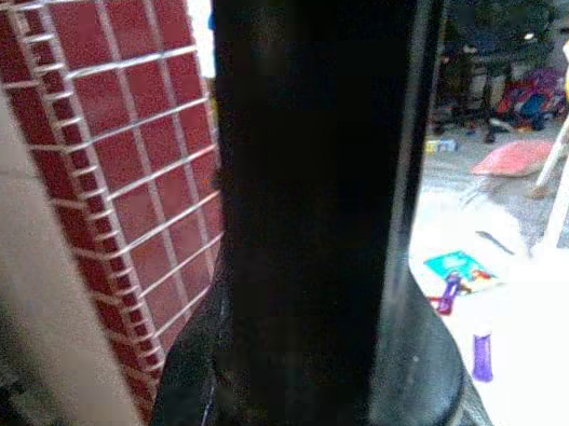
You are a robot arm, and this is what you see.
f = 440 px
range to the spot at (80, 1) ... 33.9 cm
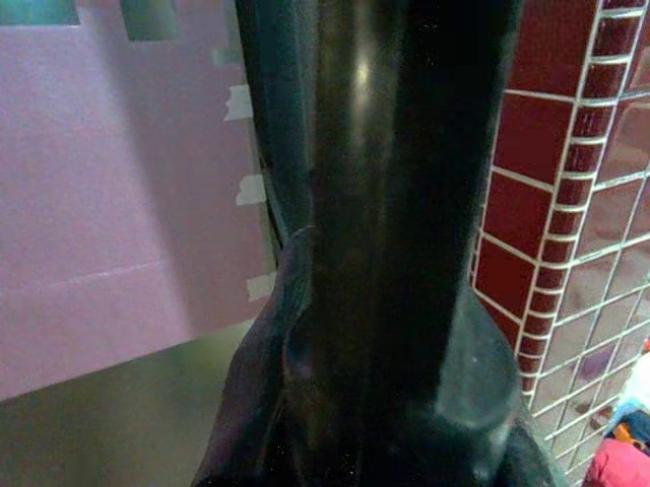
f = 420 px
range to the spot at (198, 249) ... 51.8 cm
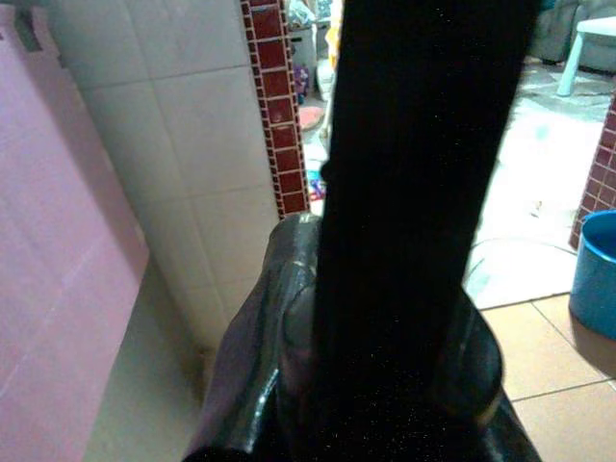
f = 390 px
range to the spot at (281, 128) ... 78.6 cm
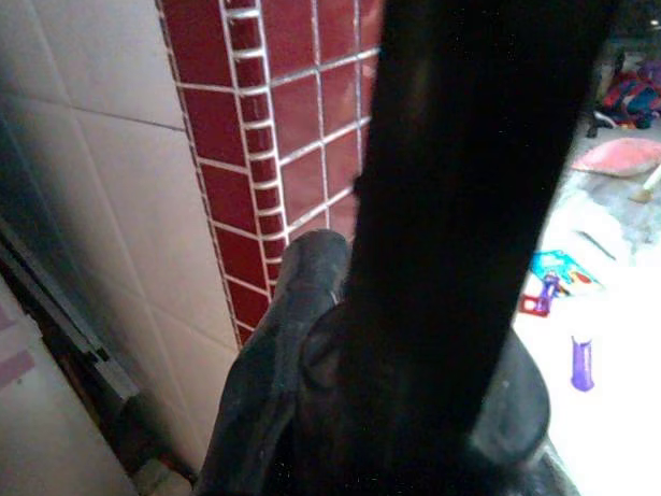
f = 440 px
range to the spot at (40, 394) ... 54.5 cm
